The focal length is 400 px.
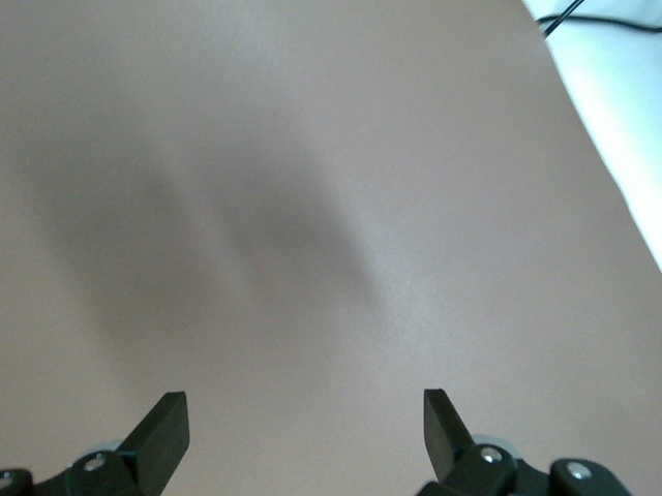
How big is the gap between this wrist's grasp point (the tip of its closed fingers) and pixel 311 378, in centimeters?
27.5

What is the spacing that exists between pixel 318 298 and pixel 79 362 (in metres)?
0.27

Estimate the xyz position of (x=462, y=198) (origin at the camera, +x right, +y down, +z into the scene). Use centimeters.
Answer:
(13.4, -5.3, 41.4)

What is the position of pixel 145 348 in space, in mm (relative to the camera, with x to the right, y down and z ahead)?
(-204, 108, 431)

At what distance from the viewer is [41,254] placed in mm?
433

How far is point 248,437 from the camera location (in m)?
0.43

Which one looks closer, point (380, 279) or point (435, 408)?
point (435, 408)

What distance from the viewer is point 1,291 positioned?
1.390ft

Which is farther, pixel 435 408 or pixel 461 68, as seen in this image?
pixel 461 68

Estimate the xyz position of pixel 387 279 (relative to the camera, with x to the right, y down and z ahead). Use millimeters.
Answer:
(56, 31, 418)

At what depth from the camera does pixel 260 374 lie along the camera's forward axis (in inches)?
16.86

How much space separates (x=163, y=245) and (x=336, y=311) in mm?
197

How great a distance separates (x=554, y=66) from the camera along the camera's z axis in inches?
16.29

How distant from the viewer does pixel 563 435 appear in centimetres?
41.3

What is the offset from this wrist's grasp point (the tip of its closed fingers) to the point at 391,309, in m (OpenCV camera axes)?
(0.071, 0.003, 0.255)

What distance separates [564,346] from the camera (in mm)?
412

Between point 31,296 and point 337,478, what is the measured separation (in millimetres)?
385

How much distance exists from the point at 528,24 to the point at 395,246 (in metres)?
0.27

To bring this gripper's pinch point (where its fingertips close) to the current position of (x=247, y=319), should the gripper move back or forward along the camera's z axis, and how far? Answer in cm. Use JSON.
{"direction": "forward", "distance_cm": 26.2}

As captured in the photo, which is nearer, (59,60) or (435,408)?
(435,408)

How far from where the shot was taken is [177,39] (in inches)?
16.49

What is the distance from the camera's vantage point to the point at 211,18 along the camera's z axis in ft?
1.38

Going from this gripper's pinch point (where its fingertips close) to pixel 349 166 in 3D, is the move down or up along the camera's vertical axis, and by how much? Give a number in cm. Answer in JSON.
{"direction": "up", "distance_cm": 14.6}

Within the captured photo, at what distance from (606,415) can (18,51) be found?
72.5 cm

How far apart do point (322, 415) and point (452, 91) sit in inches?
14.56
